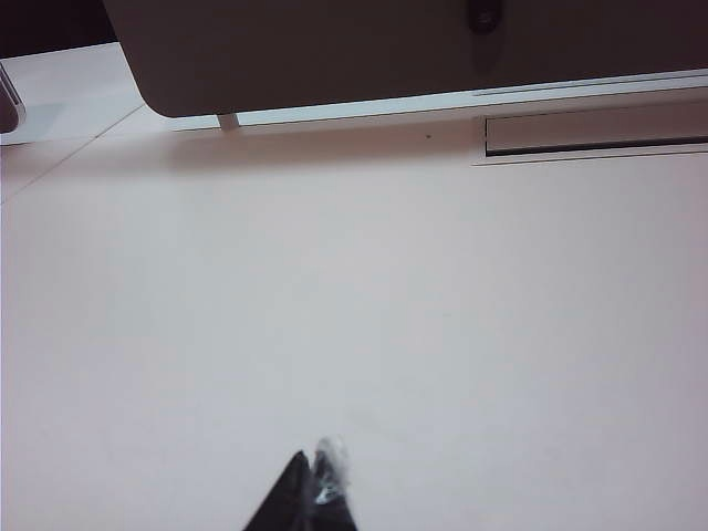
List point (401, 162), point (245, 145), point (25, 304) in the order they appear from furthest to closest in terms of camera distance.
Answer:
point (245, 145) → point (401, 162) → point (25, 304)

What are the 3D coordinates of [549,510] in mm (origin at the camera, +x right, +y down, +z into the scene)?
(76, 99, 204)

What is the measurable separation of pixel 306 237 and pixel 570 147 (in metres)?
0.26

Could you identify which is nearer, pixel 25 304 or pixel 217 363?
pixel 217 363

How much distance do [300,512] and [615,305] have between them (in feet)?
0.85

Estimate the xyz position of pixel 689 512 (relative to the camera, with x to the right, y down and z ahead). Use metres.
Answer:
(0.128, 0.097, 0.194)

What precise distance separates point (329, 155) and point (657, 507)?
1.377 ft

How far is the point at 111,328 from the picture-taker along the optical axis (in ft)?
1.13

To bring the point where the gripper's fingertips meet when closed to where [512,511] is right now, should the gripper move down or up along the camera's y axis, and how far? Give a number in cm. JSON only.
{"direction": "down", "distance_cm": 6.3}

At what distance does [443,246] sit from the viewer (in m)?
0.36

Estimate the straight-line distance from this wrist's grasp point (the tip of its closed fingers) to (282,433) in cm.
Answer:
16.7

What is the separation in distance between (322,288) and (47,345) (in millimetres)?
188

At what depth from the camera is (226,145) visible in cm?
60.0

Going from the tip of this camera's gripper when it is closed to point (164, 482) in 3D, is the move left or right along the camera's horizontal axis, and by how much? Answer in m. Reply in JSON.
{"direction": "left", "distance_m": 0.084}

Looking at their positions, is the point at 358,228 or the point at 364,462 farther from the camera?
the point at 358,228

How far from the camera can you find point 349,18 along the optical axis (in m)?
0.53

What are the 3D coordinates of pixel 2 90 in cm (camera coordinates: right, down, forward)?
(-47.9, -23.3, 67.2)

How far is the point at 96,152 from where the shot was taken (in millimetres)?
648

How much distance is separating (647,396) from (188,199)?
0.42 m

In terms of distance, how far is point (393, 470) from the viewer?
228mm

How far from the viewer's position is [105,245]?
0.44 meters

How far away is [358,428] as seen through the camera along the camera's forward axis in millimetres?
248

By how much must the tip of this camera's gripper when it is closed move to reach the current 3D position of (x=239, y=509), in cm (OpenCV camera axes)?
(-4.4, 7.1, 12.8)

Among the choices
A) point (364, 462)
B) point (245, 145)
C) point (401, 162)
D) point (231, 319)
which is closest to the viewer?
point (364, 462)

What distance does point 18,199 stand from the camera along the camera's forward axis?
1.826ft

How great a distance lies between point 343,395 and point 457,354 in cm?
6.7

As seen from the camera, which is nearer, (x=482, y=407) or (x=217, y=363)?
(x=482, y=407)
